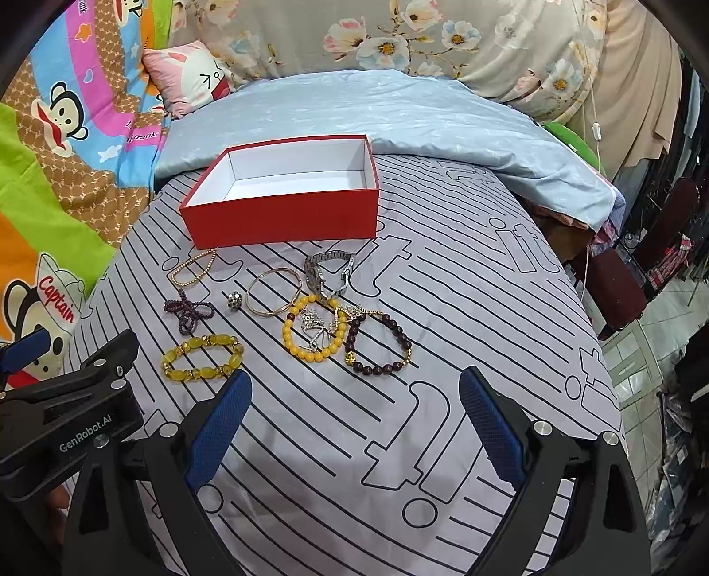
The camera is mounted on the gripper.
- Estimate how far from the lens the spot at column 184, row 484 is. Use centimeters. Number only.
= 4.6
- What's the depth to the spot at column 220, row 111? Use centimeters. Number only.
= 62.8
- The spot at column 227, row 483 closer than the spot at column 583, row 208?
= Yes.
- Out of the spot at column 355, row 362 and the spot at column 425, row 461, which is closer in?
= spot at column 425, row 461
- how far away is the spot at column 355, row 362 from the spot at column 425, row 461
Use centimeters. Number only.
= 9.9
